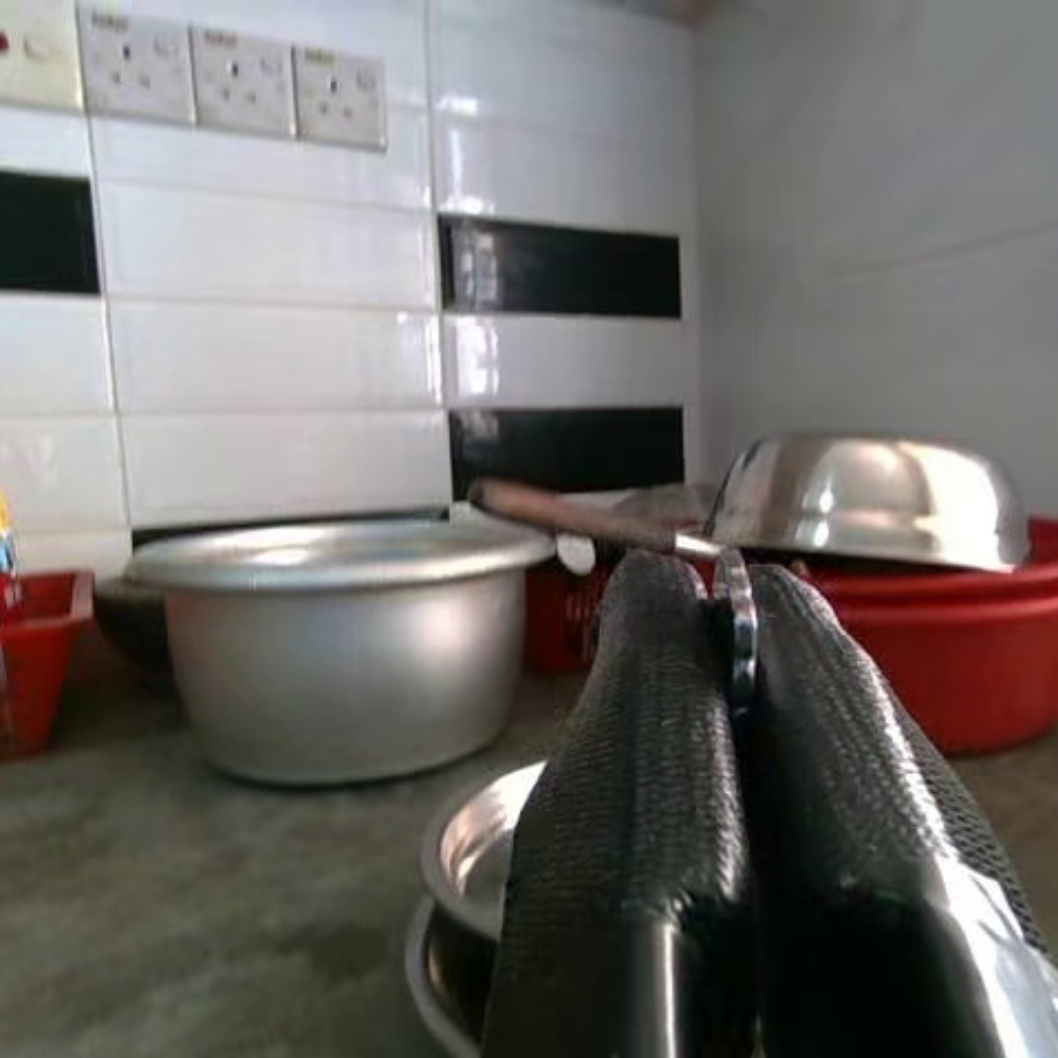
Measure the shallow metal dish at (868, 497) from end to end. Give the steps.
Physical size ≈ 18.3 cm
Edge pixels: (723, 484), (1024, 511)
Size in pixels = √((1024 - 723)² + (511 - 484)²) = 302 px
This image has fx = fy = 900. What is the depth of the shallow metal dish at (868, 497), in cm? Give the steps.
Distance from the camera = focal length × physical size / size in pixels = 900 × 18.3 / 302 = 54.5 cm
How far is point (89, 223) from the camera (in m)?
0.715
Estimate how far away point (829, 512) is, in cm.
52.1
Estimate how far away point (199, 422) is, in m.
0.767
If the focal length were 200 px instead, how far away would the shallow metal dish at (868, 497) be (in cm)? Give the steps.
Distance from the camera = focal length × physical size / size in pixels = 200 × 18.3 / 302 = 12.1 cm
